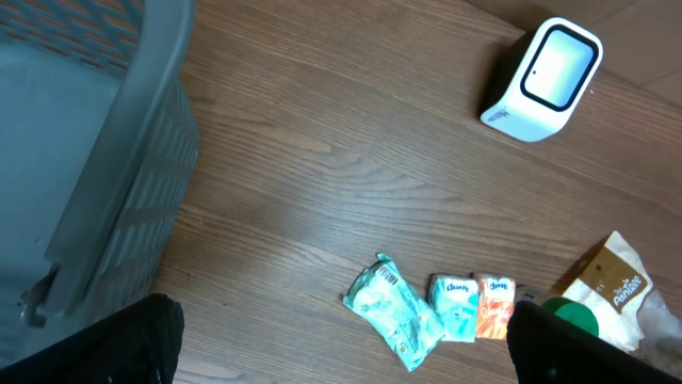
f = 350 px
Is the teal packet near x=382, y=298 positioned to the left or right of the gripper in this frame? Right
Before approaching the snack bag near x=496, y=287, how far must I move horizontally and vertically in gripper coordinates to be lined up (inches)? Right 7.5 inches, down 8.7 inches
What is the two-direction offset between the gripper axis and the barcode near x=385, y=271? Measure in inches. Right 2.0 inches, down 7.5 inches
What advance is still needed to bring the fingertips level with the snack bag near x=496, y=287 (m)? ~0.264 metres
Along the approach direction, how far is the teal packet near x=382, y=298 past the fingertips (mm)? ~240 millimetres
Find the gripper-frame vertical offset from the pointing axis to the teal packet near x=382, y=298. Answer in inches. Down 8.6 inches
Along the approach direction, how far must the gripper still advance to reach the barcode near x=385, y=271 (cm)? ~25.7 centimetres
